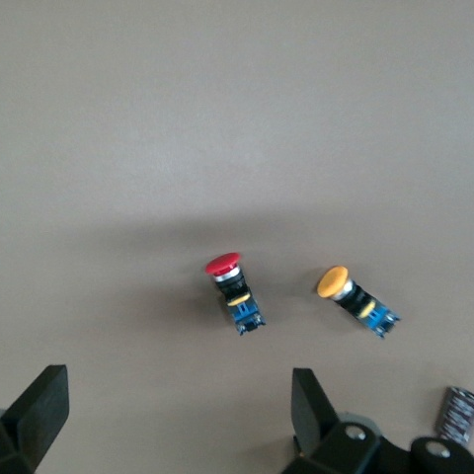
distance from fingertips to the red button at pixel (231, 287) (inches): 8.8
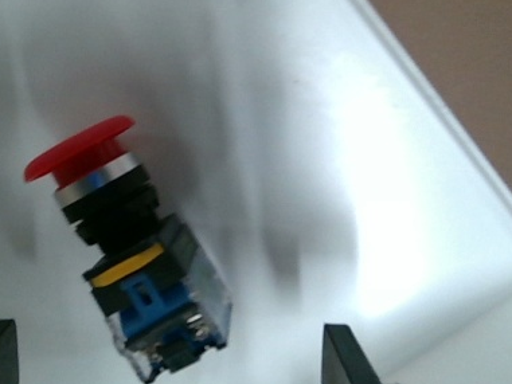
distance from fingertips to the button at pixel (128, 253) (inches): 1.4
